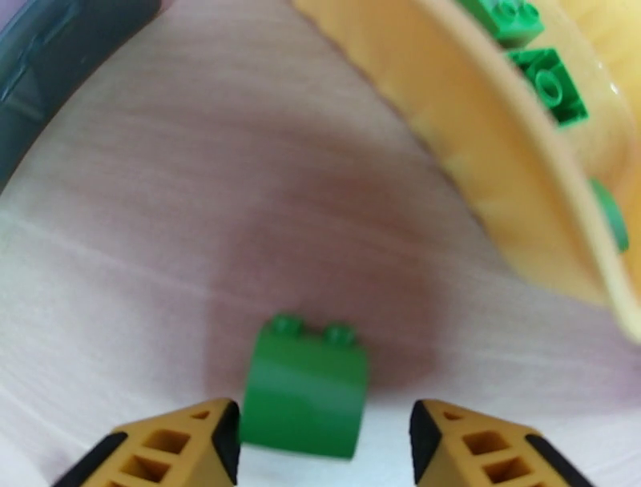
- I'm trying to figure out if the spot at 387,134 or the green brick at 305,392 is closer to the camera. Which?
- The green brick at 305,392 is nearer.
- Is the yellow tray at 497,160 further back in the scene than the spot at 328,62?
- no
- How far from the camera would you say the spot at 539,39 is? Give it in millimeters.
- I'd estimate 111 mm.
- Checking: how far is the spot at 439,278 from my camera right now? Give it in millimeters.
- Estimated at 110 mm.
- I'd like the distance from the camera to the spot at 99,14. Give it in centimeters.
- Its depth is about 7.4 cm.
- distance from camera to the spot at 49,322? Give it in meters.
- I'd estimate 0.100 m.
